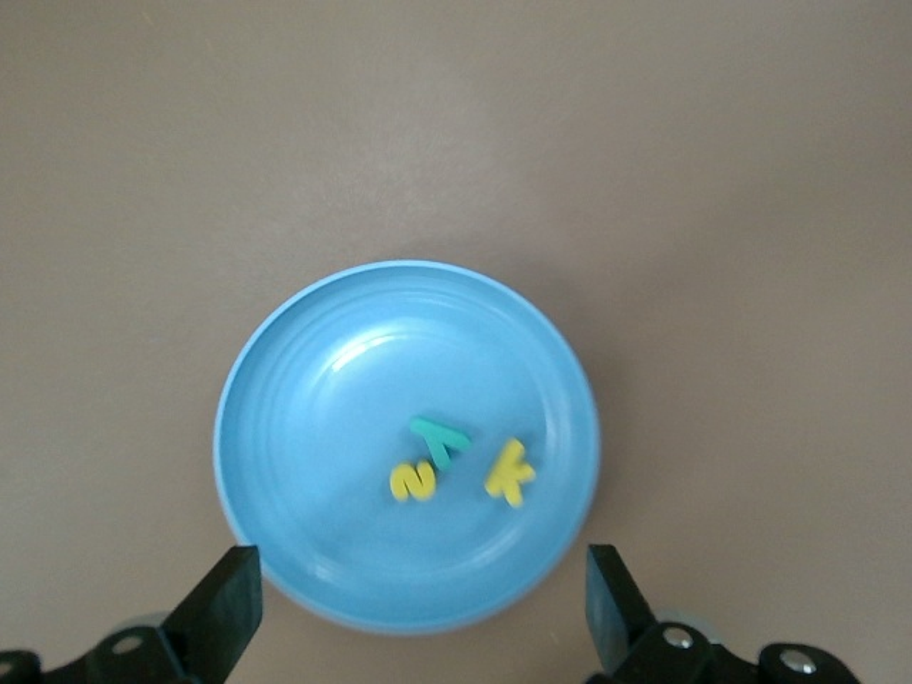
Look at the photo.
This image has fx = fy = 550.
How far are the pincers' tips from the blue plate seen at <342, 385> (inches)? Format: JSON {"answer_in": 5.8}
